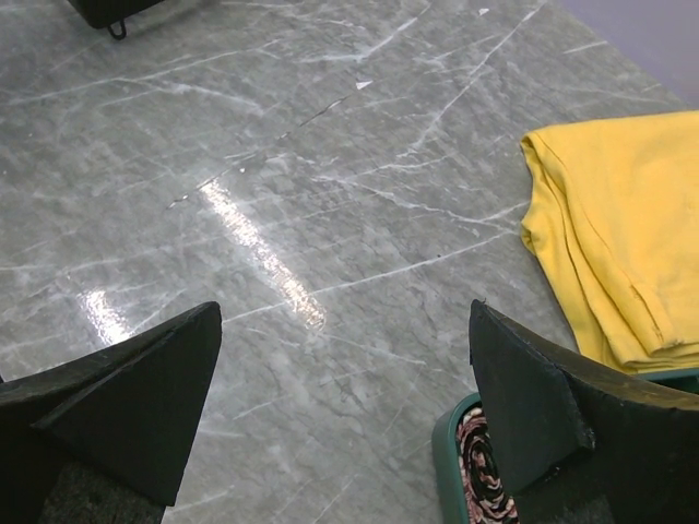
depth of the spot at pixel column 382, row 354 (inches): 14.1
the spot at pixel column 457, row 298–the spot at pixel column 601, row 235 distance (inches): 5.5
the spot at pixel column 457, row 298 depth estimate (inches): 15.0
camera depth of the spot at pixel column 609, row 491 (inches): 2.6
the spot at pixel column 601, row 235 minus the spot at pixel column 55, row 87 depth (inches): -2.2
